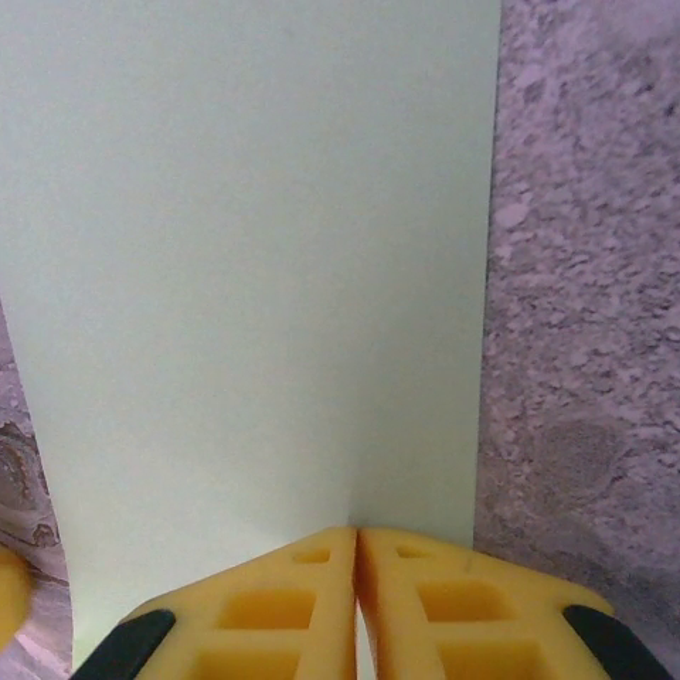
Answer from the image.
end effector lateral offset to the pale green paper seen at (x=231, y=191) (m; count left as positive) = 0.021
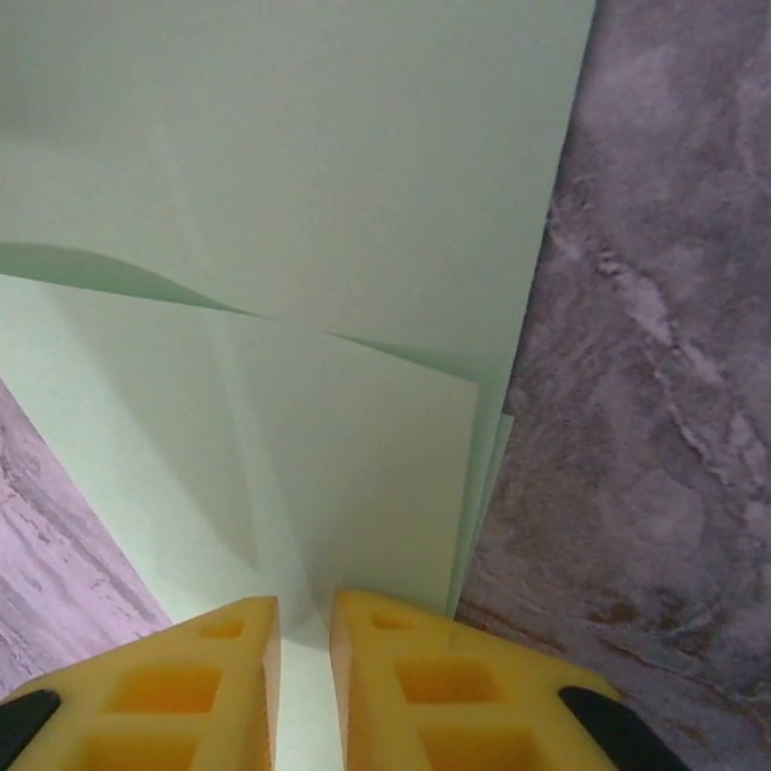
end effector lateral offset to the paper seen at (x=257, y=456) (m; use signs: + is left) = 0.008
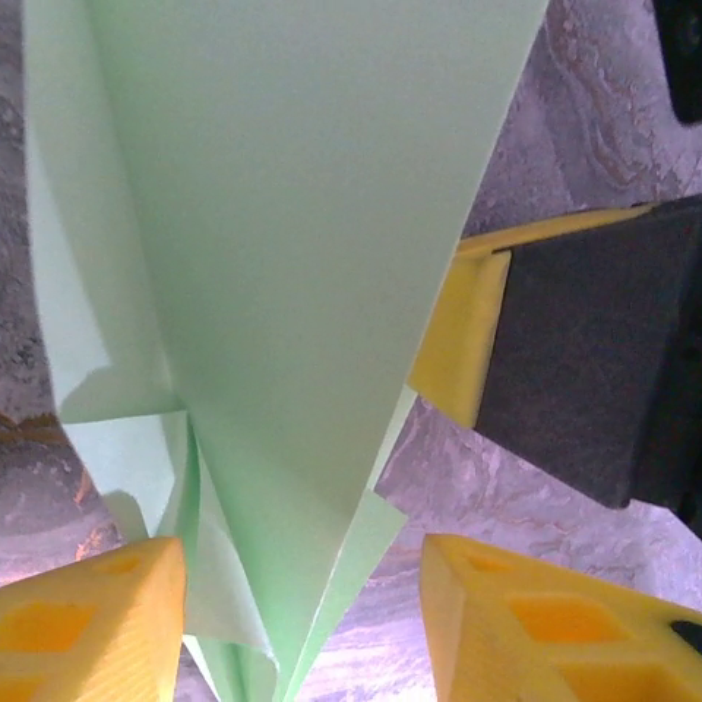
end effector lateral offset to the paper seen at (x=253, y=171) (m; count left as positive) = 0.007
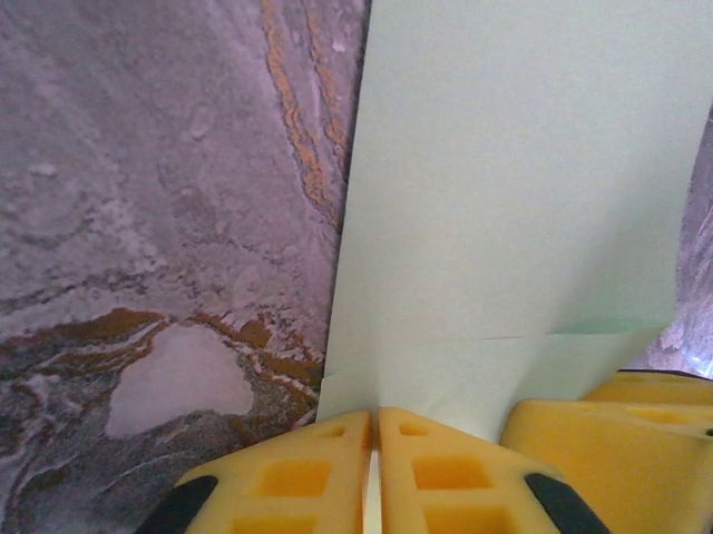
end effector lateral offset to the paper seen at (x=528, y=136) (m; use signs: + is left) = -0.032
